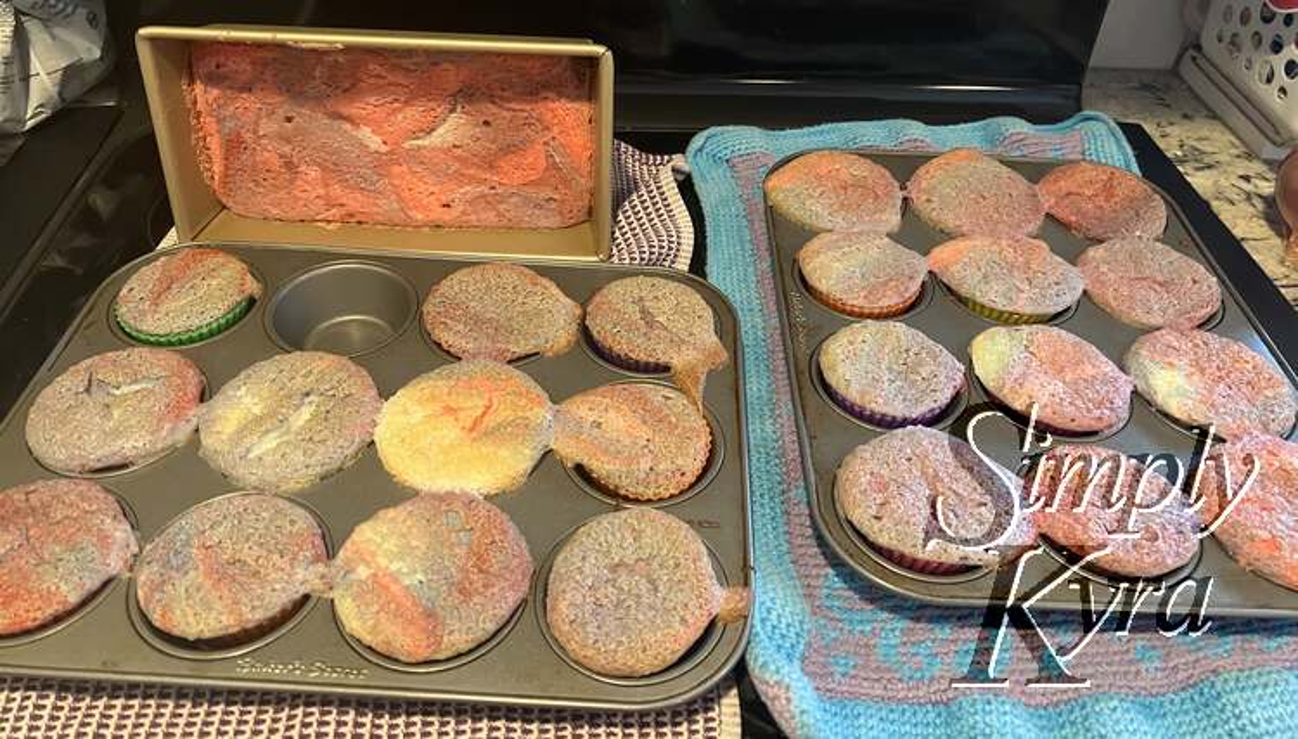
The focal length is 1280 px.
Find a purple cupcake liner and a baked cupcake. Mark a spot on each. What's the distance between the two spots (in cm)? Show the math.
Purple cupcake liner: at (883, 417), depth ≈ 58.1 cm
Baked cupcake: at (926, 487), depth ≈ 54.4 cm
Gap across the image ≈ 3.0 cm
Depth gap = 58.1 − 54.4 = 3.7 cm
Total distance = √(gap across the image² + depth gap²) = √(3.0² + 3.7²) = 4.8 cm
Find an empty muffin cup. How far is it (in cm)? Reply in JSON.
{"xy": [341, 308], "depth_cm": 64.9}
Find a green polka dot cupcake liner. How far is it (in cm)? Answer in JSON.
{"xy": [187, 334], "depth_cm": 59.4}
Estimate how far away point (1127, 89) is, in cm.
86.9
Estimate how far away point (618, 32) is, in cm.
75.9
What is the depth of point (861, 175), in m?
0.713
